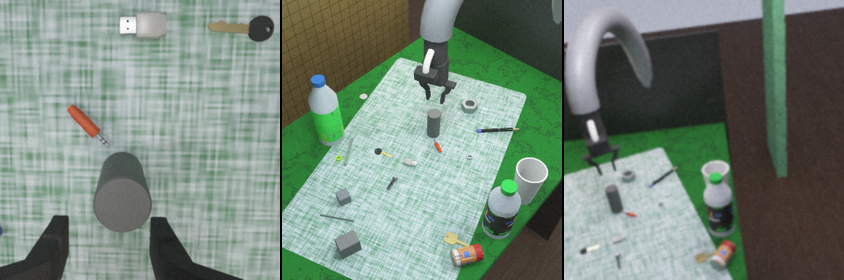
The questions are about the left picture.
dist the key at (249, 28) to the plug at (86, 123): 0.141 m
distance camera to the key at (249, 28): 0.228 m
camera-to-cylinder at (122, 193) distance: 0.164 m
real distance the surface at (77, 171) to the cylinder at (122, 193): 0.085 m
the plug at (86, 123) distance from viewpoint: 0.223 m
the surface at (199, 154) range from camera: 0.242 m
3D dist the surface at (76, 28) to the surface at (35, 67): 0.044 m
